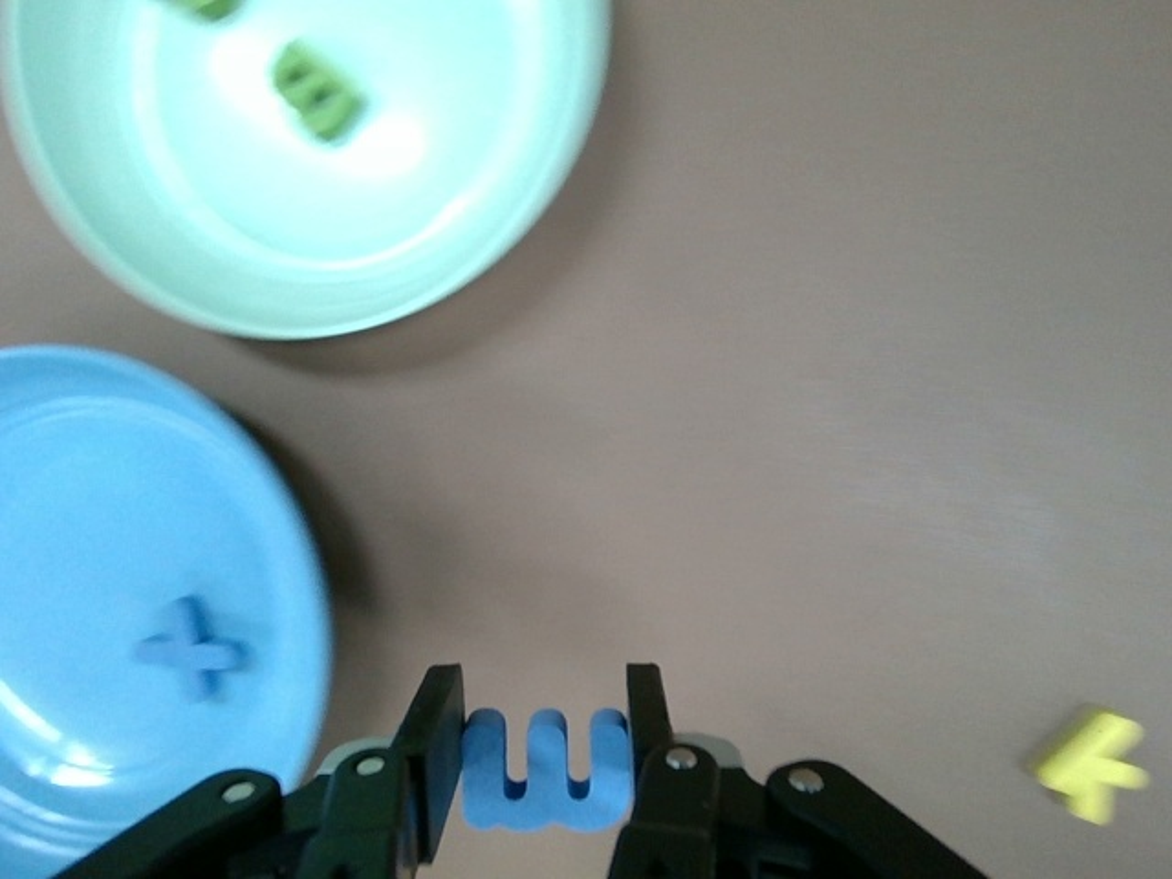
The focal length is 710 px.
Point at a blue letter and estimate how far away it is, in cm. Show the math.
Pixel: (544, 770)
Opposite edges: (548, 709), (548, 826)
Size in the image = 826 - 709 = 117 px
True size ≈ 2.3 cm
Distance = focal length × true size / size in the image = 710 × 2.3 / 117 = 14.0 cm
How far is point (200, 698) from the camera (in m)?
0.258
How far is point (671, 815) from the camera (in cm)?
9.8
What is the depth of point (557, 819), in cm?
14.7
